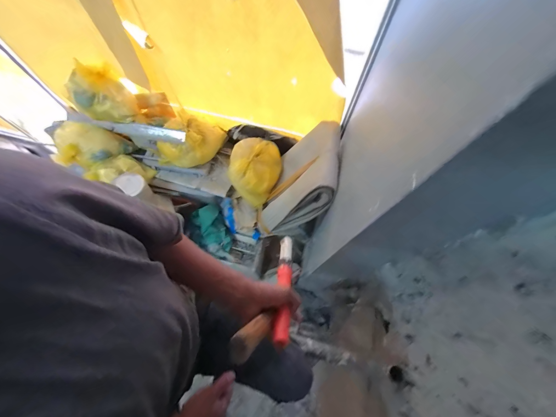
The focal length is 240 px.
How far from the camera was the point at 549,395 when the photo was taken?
29.6cm

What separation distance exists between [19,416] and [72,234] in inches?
3.26

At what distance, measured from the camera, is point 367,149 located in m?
1.01

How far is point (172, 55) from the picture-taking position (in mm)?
1140

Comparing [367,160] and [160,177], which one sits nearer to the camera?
[367,160]

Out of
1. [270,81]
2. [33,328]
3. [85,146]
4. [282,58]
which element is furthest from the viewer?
[85,146]

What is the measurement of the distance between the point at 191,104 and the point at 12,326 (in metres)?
1.42

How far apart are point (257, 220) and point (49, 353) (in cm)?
131.0

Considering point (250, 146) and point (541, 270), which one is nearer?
point (541, 270)

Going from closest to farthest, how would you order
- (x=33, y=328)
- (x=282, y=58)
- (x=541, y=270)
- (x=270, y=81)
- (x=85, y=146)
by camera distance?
(x=33, y=328) → (x=541, y=270) → (x=282, y=58) → (x=270, y=81) → (x=85, y=146)

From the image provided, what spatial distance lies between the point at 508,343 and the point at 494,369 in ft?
0.16

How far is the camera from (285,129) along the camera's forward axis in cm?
129.3

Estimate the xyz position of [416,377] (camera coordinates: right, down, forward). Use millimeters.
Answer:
(313, 382, 538)

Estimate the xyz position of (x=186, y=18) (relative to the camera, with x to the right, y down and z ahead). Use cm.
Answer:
(-37.5, -78.2, 98.0)

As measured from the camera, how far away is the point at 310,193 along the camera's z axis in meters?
1.01

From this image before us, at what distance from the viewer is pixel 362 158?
40.66 inches

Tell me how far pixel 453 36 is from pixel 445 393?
986 mm

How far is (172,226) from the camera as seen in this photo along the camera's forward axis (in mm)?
272

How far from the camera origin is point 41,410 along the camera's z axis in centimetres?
11.5

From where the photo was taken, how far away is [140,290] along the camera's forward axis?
18.1cm

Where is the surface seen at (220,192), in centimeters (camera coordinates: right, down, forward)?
(-34.4, -9.4, 141.5)

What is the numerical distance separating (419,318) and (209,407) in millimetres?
505

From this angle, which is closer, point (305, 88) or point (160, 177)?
point (305, 88)
